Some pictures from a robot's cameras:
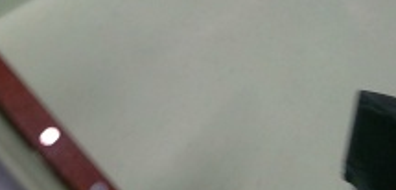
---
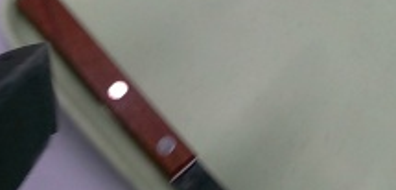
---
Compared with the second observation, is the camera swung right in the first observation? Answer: yes
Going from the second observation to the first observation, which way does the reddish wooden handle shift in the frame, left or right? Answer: left
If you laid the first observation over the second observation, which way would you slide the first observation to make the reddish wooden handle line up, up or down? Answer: up
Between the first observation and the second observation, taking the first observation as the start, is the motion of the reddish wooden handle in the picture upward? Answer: yes
